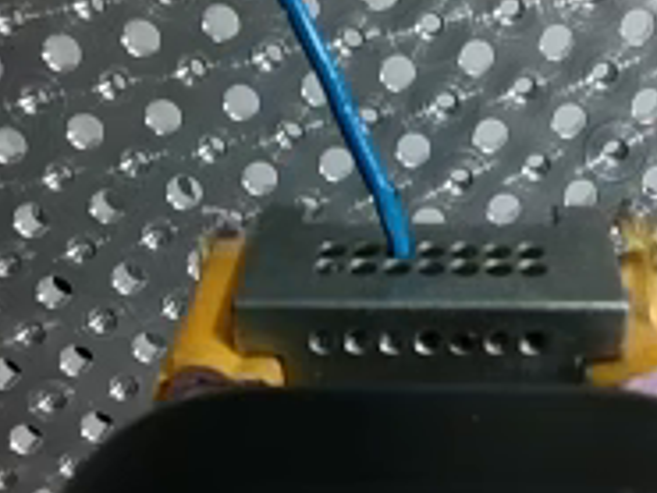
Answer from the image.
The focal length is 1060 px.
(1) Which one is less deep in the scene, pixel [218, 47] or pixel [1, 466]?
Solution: pixel [218, 47]
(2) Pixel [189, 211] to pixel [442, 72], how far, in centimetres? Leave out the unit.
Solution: 7.5
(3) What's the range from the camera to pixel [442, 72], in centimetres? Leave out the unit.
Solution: 26.4
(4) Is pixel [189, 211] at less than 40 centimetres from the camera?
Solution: Yes
